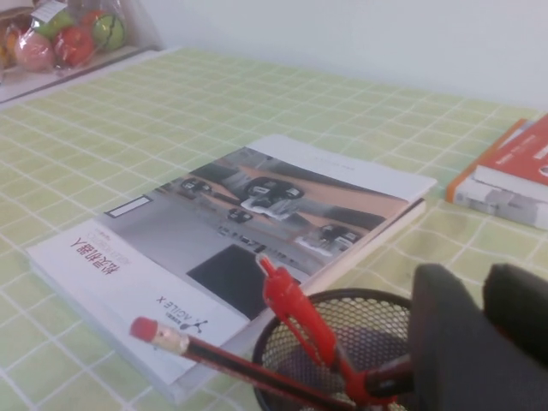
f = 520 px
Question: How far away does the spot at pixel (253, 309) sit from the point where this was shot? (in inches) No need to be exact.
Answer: Approximately 14 inches.

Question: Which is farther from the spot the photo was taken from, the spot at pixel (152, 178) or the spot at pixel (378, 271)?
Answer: The spot at pixel (152, 178).

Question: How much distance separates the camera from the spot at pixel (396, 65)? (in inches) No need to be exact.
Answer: Approximately 30 inches.

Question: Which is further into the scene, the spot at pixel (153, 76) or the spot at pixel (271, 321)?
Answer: The spot at pixel (153, 76).

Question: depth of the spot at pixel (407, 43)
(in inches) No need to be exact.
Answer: Approximately 29 inches.

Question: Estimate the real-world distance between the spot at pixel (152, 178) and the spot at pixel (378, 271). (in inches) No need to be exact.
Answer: Approximately 12 inches.

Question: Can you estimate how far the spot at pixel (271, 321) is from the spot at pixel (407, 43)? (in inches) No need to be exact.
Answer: Approximately 24 inches.

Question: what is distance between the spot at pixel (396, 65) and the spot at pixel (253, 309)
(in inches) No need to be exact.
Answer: Approximately 21 inches.

